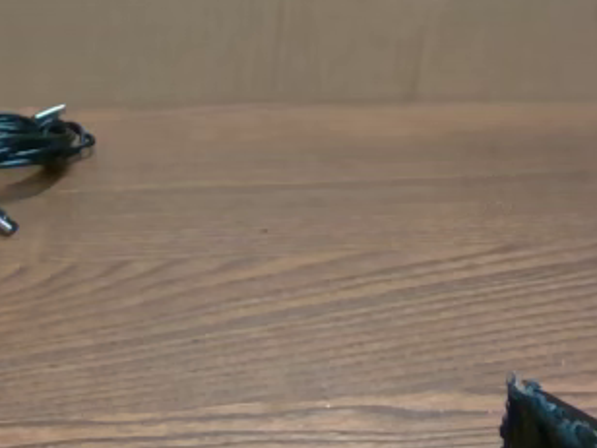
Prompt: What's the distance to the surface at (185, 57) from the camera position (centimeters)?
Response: Somewhere near 58.0cm.

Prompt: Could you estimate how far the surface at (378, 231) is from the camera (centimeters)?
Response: Roughly 45.1cm from the viewpoint.

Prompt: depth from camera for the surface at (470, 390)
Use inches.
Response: I'd say 13.3in.

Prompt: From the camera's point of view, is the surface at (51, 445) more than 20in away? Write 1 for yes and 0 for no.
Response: 0

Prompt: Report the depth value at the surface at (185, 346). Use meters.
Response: I'd estimate 0.336m.

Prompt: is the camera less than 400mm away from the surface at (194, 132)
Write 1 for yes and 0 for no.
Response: 0

